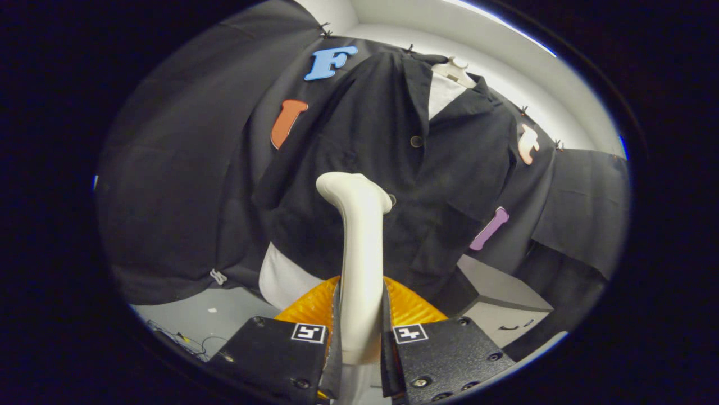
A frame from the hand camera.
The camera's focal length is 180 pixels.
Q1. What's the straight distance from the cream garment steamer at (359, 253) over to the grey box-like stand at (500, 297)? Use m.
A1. 0.311 meters

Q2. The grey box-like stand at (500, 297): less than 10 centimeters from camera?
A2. no

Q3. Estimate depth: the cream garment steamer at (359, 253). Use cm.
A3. 12.2 centimeters

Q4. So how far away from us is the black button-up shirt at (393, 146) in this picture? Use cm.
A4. 26.7 centimeters

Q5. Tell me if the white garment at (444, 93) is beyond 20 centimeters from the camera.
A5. yes

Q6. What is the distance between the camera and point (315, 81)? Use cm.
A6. 67.6 centimeters

